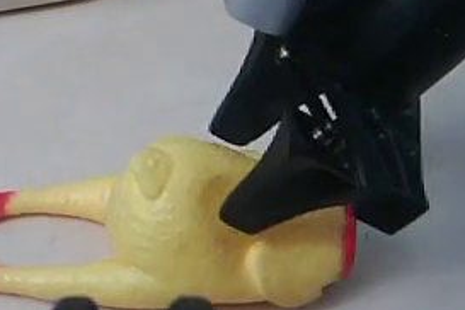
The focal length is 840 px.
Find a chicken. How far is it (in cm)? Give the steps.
Location: (172, 242)
Edges: (133, 157), (133, 309)
Span in the image = 309 - 157 = 152 px
Actual span ≈ 7.6 cm
Depth = focal length · actual span / span in the image = 840 · 7.6 / 152 = 42.0 cm
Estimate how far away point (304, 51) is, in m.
0.347
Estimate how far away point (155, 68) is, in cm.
56.9
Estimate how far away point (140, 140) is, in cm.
52.0
